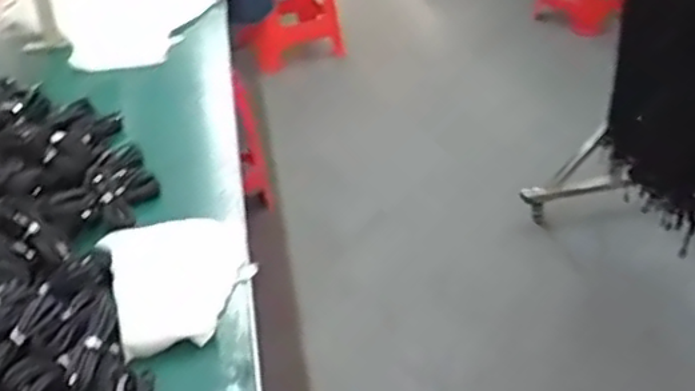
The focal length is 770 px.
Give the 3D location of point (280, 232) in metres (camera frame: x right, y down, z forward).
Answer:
(-0.187, 0.104, 2.164)

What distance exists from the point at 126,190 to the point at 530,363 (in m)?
1.179

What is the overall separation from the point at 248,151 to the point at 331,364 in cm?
62.8

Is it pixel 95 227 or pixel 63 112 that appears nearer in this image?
pixel 95 227

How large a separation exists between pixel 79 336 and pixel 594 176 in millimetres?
1720

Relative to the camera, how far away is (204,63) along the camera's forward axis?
1.567 metres

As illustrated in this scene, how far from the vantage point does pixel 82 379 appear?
2.228ft

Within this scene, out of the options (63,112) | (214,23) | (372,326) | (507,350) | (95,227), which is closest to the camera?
(95,227)

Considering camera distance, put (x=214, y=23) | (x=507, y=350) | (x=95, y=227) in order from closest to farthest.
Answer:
(x=95, y=227), (x=214, y=23), (x=507, y=350)

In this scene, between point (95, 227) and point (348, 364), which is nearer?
point (95, 227)

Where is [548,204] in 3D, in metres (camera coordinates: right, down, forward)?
(0.585, 0.027, 2.268)

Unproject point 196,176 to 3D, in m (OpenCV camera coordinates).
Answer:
(-0.308, -0.038, 1.573)

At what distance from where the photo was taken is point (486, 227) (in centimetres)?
210.9

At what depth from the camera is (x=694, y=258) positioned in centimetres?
166.0

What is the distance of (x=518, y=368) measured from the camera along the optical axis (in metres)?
1.839

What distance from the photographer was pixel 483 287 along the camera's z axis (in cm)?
197.5

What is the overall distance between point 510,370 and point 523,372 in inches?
1.29

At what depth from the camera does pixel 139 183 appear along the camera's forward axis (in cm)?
100.3

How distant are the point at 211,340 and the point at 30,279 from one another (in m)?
0.209

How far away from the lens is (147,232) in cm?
88.1

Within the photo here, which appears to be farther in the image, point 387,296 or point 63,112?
point 387,296

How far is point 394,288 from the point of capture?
2.088 m

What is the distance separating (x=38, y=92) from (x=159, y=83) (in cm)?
37.0
